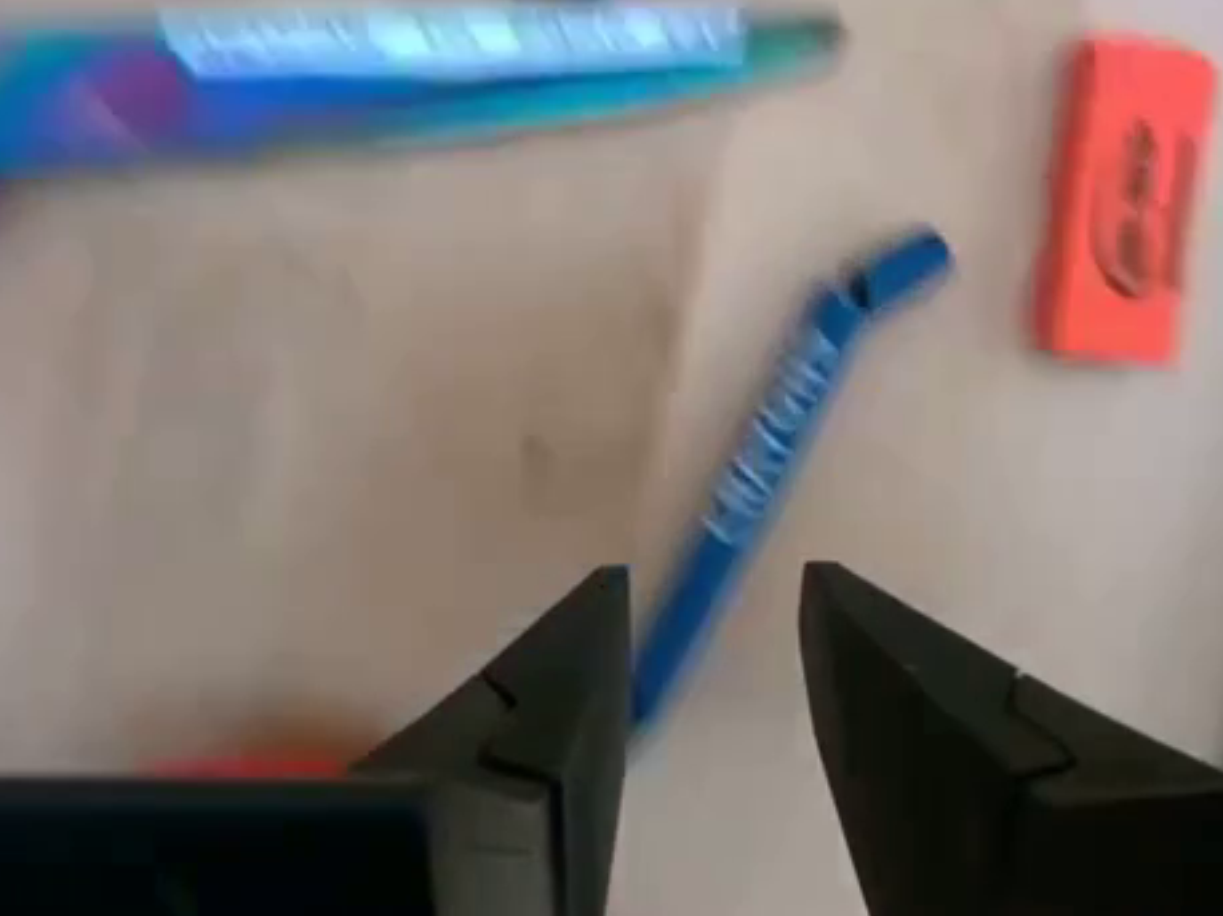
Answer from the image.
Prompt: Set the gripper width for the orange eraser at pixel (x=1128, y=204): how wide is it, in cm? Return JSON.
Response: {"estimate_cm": 2.2}

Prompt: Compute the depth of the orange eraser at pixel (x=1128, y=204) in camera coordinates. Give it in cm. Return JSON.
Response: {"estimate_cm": 12.6}

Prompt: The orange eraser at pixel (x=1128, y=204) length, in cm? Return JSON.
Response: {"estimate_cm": 4.8}

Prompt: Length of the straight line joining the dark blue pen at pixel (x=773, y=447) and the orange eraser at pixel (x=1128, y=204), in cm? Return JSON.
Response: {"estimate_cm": 6.4}

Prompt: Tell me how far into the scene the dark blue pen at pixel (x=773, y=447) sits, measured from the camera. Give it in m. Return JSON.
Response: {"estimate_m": 0.125}

